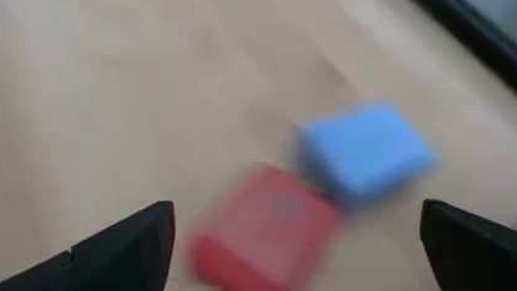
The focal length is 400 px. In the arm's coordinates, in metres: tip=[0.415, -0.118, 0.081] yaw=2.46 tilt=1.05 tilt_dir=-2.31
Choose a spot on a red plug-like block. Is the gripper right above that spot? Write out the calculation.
Red plug-like block: pixel (263, 239)
Where the gripper would land: (273, 284)
Gap right in the picture ≈ -0.004 m
Gap up in the picture ≈ 0.017 m
Picture right, in the arm's axes = (cos(yaw), sin(yaw)) = (cos(2.46), sin(2.46)) = (-0.777, 0.630)
Picture up, in the arm's axes = (-sin(yaw), cos(yaw)) = (-0.630, -0.777)
Move = gap right · picture right + gap up · picture up = -0.004 · (-0.777, 0.630) + 0.017 · (-0.630, -0.777) = (-0.008, -0.016) m
New position = tip + move = (0.415, -0.118) + (-0.008, -0.016) = (0.407, -0.134) m
Length of the move = √((-0.008)² + (-0.016)²) = 0.018 m
Lined up (within 0.02 m)? 0.018 < 0.02, so yes
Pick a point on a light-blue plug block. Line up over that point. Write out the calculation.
Light-blue plug block: pixel (363, 151)
Where the gripper would land: (273, 284)
Gap right in the picture ≈ 0.045 m
Gap up in the picture ≈ 0.066 m
Picture right, in the arm's axes = (cos(yaw), sin(yaw)) = (cos(2.46), sin(2.46)) = (-0.777, 0.630)
Picture up, in the arm's axes = (-sin(yaw), cos(yaw)) = (-0.630, -0.777)
Move = gap right · picture right + gap up · picture up = 0.045 · (-0.777, 0.630) + 0.066 · (-0.630, -0.777) = (-0.077, -0.023) m
New position = tip + move = (0.415, -0.118) + (-0.077, -0.023) = (0.338, -0.141) m
Length of the move = √((-0.077)² + (-0.023)²) = 0.080 m
Lined up already (within 0.02 m)? 0.080 ≥ 0.02, so no
